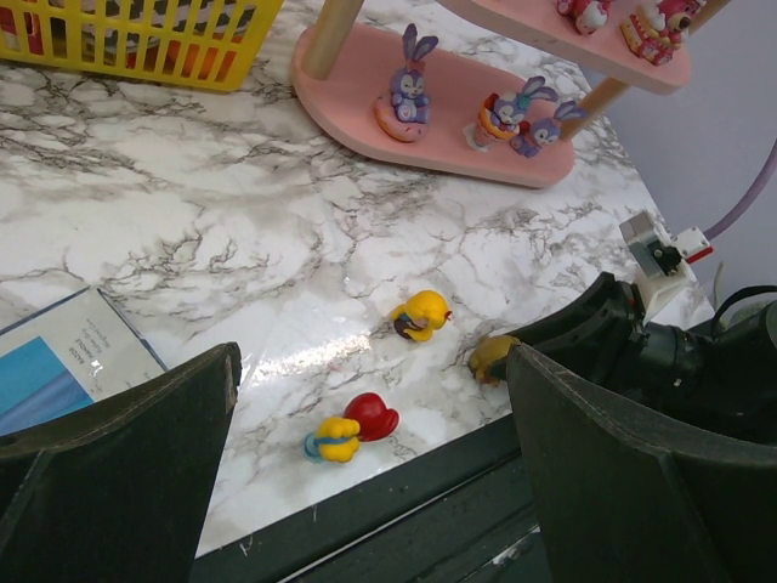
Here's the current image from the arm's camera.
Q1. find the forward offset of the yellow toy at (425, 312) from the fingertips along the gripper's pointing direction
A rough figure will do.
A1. about 16 cm

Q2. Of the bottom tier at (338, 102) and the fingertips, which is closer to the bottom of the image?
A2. the fingertips

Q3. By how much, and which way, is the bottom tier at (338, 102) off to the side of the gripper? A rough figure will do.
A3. left 5 cm

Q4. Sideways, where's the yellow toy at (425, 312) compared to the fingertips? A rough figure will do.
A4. right 3 cm

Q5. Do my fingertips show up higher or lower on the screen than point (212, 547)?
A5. higher

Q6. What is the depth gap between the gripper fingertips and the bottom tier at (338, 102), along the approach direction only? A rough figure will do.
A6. about 37 cm

